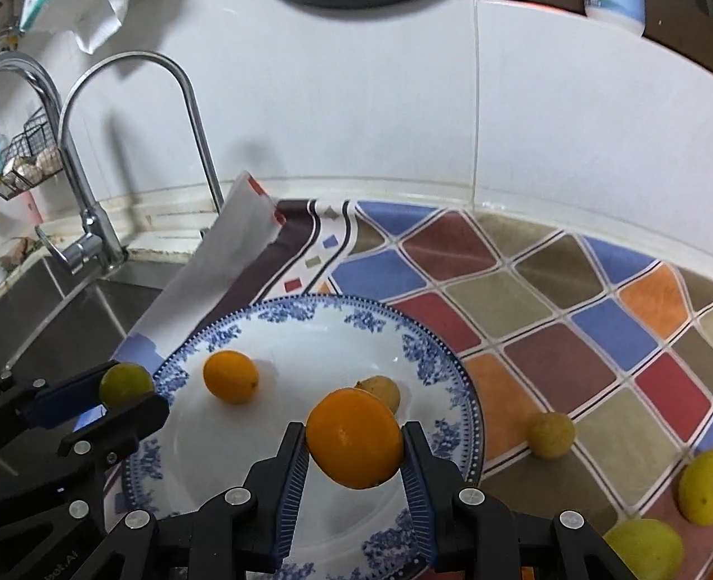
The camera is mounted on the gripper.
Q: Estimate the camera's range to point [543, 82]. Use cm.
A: 22.0 centimetres
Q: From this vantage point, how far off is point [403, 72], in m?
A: 0.261 metres
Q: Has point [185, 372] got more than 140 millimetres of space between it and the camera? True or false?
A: true
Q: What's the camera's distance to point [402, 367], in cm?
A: 21.0 centimetres
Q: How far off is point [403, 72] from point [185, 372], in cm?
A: 30.2 centimetres
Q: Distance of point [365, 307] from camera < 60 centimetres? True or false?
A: true
